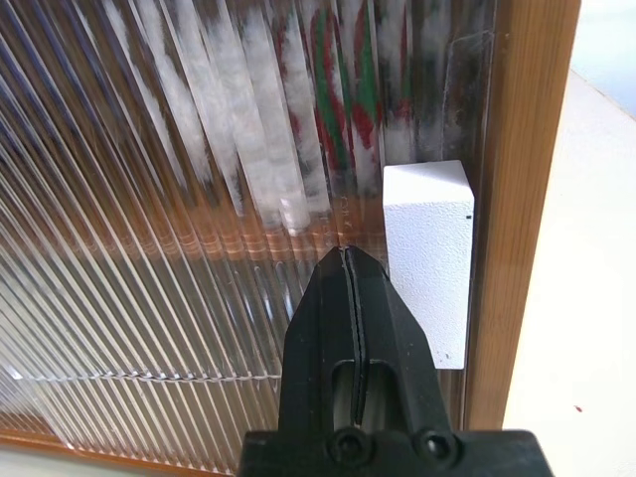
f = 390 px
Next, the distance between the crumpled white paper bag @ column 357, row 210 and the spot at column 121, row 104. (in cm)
Can't see any crumpled white paper bag

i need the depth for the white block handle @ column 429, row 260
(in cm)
~8.9 cm

